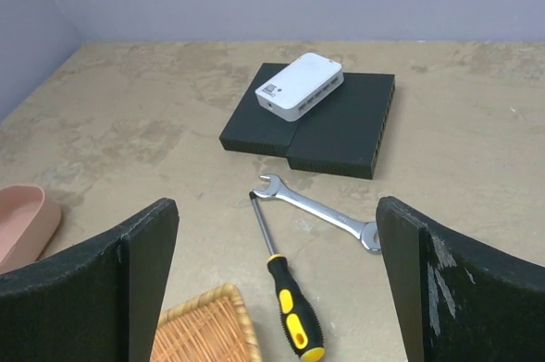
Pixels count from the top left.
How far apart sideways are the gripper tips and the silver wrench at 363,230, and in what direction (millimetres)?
Right by 84 millimetres.
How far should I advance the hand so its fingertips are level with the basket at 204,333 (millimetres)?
39 millimetres.
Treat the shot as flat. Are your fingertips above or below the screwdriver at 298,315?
Above.
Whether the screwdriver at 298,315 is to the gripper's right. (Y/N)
Y.
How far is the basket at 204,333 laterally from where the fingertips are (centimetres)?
Left by 6.6 centimetres.
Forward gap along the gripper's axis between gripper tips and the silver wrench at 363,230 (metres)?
0.134 metres.
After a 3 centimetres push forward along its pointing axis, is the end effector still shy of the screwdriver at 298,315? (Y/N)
Y.
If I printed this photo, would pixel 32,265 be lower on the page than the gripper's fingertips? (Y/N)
Y.
